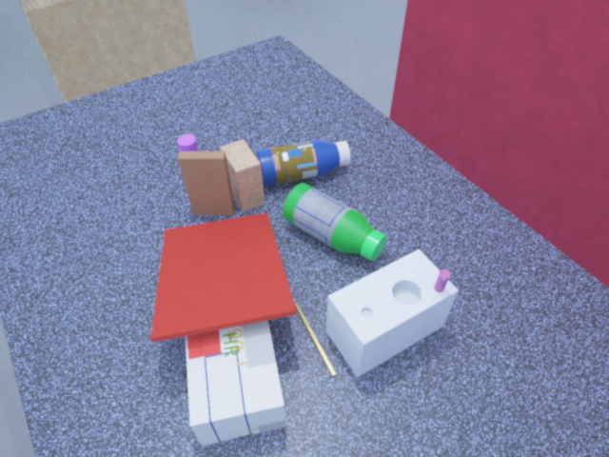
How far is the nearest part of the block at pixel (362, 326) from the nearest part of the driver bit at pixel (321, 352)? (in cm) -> 1.2 cm.
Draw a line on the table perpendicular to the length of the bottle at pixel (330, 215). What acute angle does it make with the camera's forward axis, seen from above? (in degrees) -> 38 degrees.
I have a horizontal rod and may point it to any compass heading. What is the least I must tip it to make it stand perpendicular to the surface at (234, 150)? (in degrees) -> 90 degrees.
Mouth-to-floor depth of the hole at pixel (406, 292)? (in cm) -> 1.4 cm.
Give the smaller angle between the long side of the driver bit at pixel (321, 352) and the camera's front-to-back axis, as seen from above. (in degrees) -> 25 degrees.
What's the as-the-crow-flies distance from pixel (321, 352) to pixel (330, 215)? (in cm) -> 14.0 cm.
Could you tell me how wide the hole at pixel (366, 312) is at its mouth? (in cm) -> 1.0 cm.
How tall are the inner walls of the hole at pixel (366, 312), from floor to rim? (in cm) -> 0.4 cm.
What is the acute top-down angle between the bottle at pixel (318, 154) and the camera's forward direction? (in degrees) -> 75 degrees.
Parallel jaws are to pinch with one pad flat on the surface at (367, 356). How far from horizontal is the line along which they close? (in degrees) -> 0 degrees.
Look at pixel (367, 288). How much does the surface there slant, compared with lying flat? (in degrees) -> 0 degrees.
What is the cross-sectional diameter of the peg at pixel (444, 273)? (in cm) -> 0.9 cm.
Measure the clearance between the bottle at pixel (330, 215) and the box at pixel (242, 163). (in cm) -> 4.1 cm.
